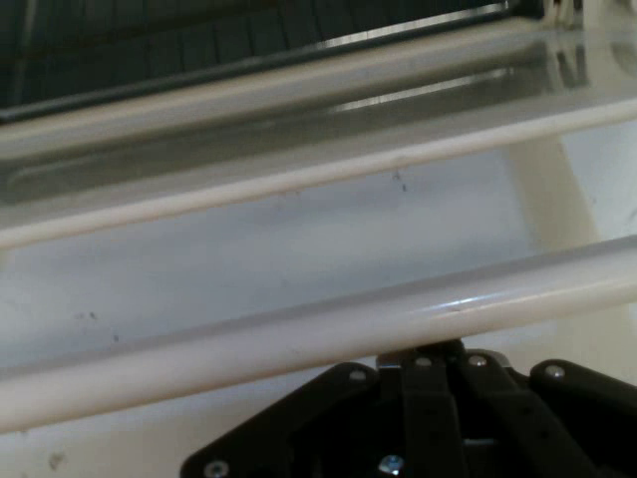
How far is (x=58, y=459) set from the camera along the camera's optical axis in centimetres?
31.2

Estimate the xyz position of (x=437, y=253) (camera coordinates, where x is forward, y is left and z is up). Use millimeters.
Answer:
(356, -70, -9)

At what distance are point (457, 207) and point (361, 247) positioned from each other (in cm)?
6.6

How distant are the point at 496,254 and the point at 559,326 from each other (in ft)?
0.178

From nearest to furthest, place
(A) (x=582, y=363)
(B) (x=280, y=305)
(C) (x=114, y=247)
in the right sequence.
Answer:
(A) (x=582, y=363) → (B) (x=280, y=305) → (C) (x=114, y=247)

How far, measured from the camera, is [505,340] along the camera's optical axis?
0.324 m

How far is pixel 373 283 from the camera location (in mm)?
349

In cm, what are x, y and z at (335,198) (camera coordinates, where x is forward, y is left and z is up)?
(38.9, -1.1, 2.6)

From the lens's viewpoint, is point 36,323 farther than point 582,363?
Yes

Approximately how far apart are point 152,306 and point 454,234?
0.185 m

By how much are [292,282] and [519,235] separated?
0.450 feet

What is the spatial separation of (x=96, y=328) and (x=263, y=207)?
0.125 meters

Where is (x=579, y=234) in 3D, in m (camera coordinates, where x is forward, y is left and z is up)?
(0.353, -0.152, 0.003)

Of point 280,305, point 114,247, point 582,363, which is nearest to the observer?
point 582,363

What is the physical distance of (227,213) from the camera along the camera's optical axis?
39.2 centimetres

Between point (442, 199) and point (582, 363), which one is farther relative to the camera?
point (442, 199)

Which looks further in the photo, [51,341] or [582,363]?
[51,341]

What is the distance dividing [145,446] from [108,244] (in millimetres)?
136

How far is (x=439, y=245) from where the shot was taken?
359 millimetres

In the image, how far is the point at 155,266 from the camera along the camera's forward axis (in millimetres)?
374

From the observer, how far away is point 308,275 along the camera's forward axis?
358 mm

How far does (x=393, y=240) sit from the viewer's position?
0.365 meters

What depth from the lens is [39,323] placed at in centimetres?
36.1
